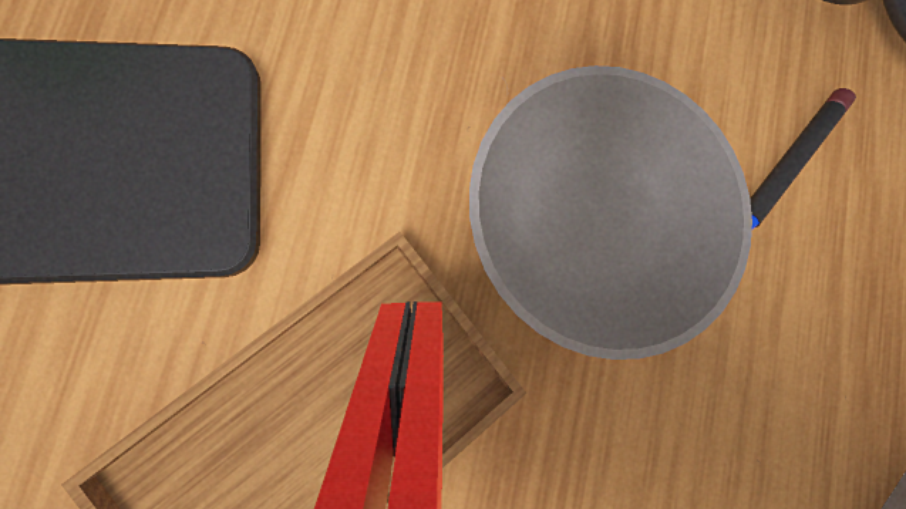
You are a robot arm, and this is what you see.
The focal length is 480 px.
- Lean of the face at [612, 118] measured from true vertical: 40 deg
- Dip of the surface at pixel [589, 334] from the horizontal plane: 61 deg
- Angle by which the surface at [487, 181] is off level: 60 deg
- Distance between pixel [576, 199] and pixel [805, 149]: 0.10 m
